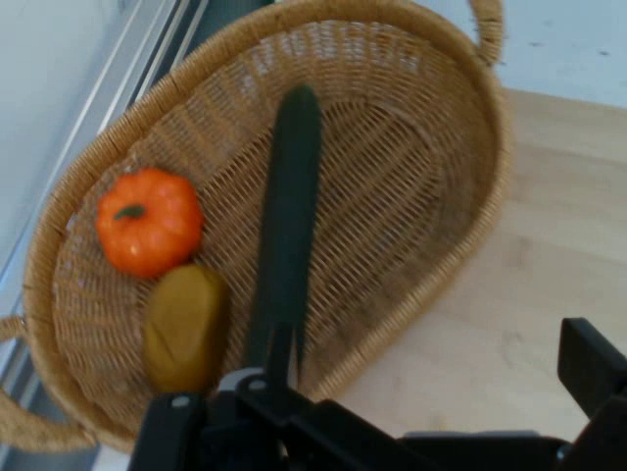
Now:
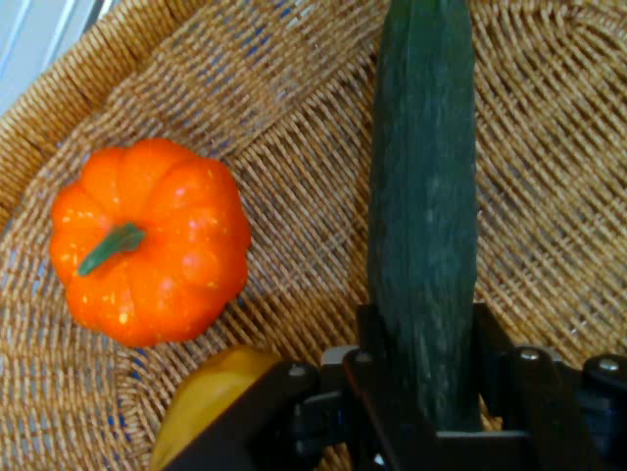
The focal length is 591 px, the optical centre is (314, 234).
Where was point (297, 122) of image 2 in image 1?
[231, 164]
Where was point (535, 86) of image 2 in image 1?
[350, 137]
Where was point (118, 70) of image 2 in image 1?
[133, 135]
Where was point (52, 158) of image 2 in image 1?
[98, 180]
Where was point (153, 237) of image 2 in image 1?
[149, 210]
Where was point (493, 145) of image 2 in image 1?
[329, 166]
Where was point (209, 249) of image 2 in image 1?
[177, 215]
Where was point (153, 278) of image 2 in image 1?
[148, 229]
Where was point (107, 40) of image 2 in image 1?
[129, 120]
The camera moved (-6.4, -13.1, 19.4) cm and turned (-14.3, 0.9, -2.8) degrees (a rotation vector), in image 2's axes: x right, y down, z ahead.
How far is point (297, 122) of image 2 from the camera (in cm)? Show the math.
Match in image 1: (231, 164)
Lens distortion: small
Corrected for the turn = (231, 164) rotated by (14.3, -0.9, 2.8) degrees = (223, 2)
Parallax in y = 2 - 122 = -120 px
Pixels from centre = 2 - 234 = -232 px
Depth = (focal length * move down - pixels from centre * move ahead) / parallax = (591 * (-13.1) - (-232) * 19.4) / (-120) = (-7742.1 - (-4500.8)) / (-120) = -3241.3 / (-120) = 27.0 cm
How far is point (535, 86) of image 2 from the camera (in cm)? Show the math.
Match in image 1: (350, 137)
Lens distortion: small
Corrected for the turn = (350, 137) rotated by (14.3, -0.9, 2.8) degrees = (352, -22)
Parallax in x = 352 - 535 = -183 px
Pixels from centre = 352 - 314 = 38 px
Depth = (focal length * move right - pixels from centre * move ahead) / parallax = (591 * (-6.4) - 38 * 19.4) / (-183) = (-3782.4 - 737.2) / (-183) = -4519.6 / (-183) = 24.7 cm
